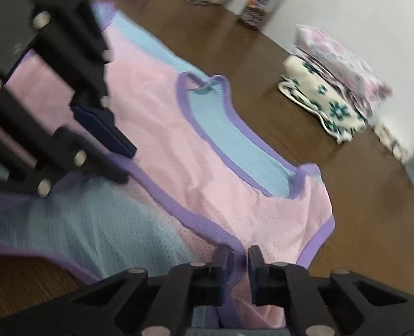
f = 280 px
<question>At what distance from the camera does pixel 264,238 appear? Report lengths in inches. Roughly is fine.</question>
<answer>8</answer>
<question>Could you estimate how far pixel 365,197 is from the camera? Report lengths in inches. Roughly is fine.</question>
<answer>13</answer>
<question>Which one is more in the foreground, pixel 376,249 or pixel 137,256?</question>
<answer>pixel 137,256</answer>
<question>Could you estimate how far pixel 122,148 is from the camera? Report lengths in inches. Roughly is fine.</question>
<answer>7</answer>
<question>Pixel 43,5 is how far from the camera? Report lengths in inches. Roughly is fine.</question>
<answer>4</answer>
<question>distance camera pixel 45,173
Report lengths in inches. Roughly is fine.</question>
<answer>5</answer>
